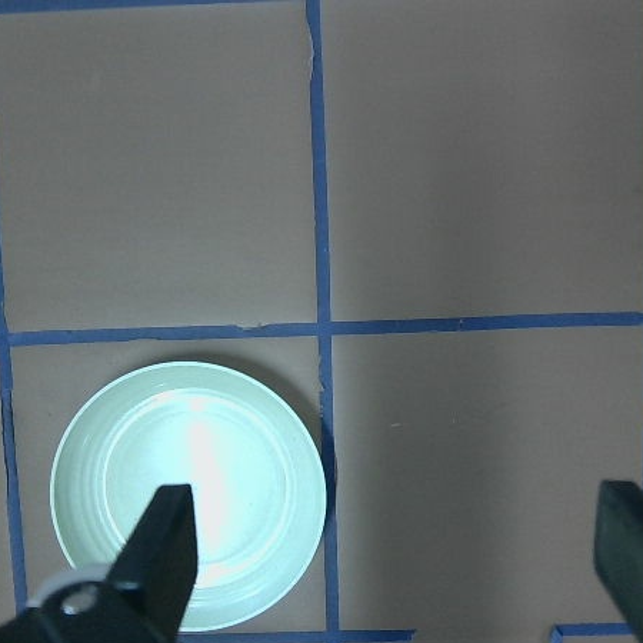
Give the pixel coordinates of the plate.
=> (252, 493)
